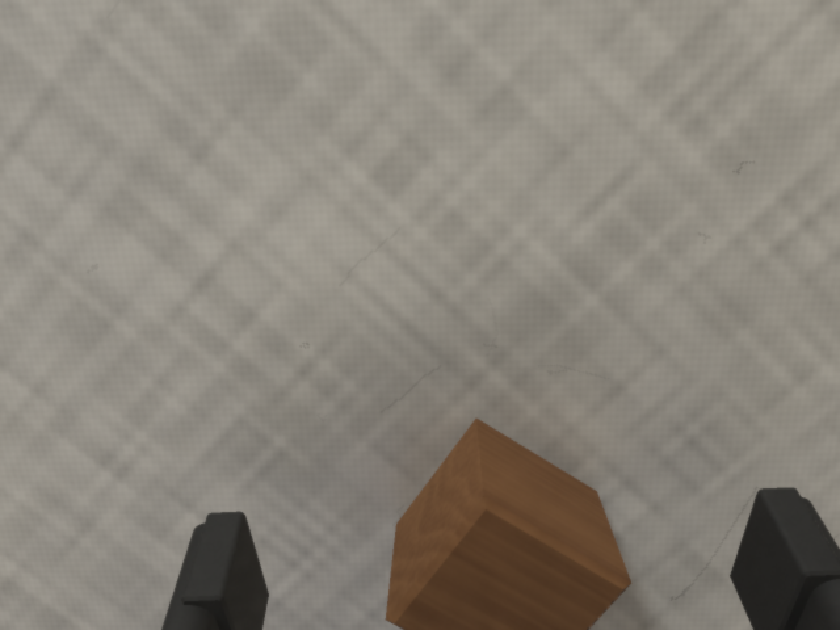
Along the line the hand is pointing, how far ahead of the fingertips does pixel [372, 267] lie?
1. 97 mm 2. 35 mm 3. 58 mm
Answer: 2
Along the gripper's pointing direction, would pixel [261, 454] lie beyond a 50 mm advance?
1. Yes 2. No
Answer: 2
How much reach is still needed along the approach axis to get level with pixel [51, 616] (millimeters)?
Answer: 15 mm
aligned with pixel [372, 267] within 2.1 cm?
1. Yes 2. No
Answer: 2
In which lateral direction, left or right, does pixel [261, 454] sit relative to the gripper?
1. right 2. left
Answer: 2
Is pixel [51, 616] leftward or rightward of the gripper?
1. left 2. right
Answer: 1
